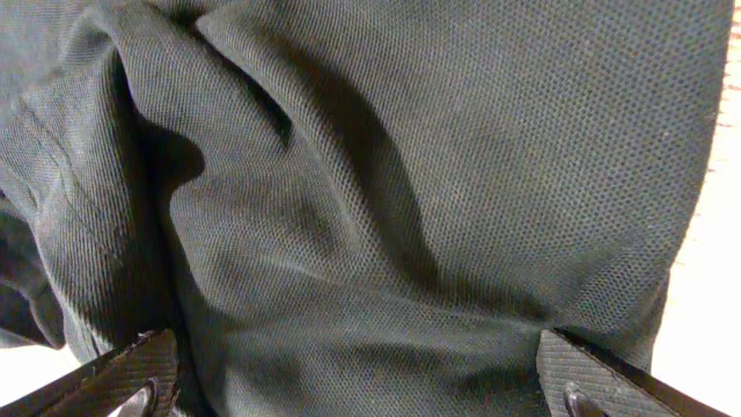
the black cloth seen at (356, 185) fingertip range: 4.0 cm
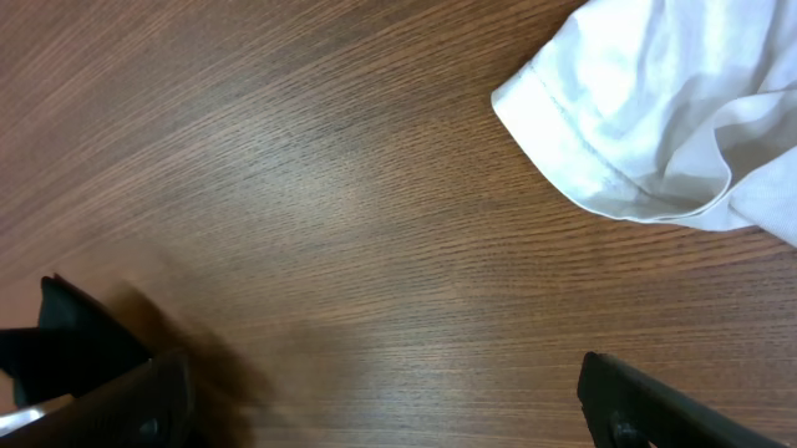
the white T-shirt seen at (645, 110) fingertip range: 14.4 cm
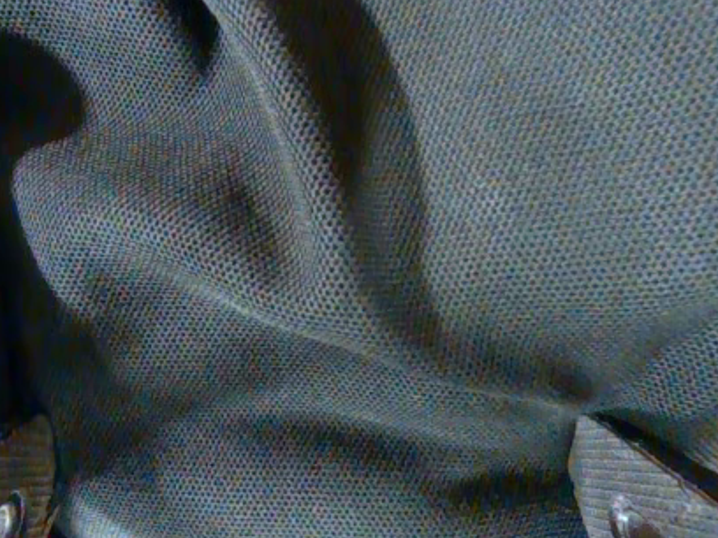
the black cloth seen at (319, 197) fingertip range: 4.2 cm
